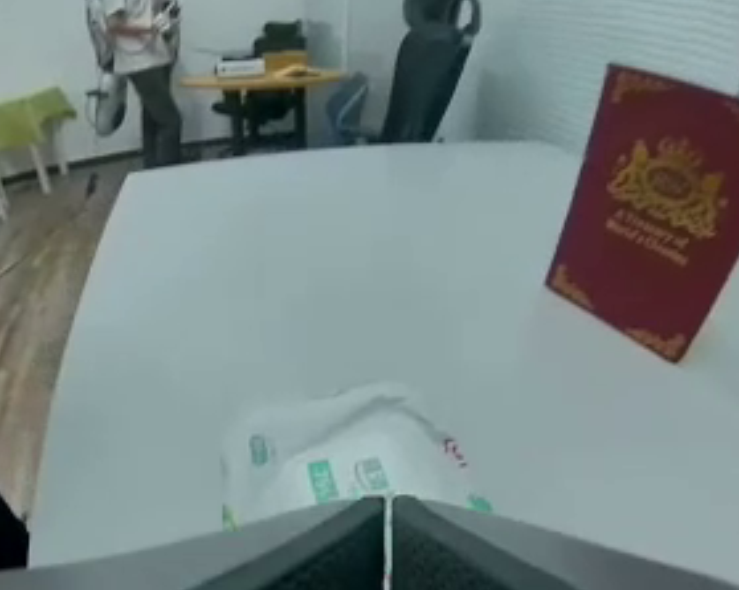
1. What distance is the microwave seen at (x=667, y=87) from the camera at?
The camera can't see the microwave from here.
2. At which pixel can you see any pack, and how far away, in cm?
(x=332, y=440), 20 cm
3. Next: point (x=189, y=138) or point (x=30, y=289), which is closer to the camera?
Looks like point (x=30, y=289).
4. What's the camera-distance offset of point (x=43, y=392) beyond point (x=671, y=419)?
My estimate is 95 cm.
